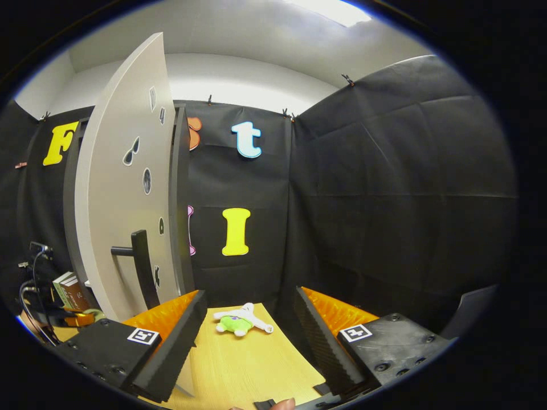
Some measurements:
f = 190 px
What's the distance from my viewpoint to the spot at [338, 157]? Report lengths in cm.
76.9 cm
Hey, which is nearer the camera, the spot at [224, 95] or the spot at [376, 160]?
The spot at [376, 160]
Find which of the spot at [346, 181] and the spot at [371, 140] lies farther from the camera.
The spot at [346, 181]
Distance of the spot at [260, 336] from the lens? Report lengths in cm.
53.2 cm
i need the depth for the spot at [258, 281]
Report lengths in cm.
103.8 cm
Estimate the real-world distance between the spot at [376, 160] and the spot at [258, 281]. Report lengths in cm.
97.4 cm
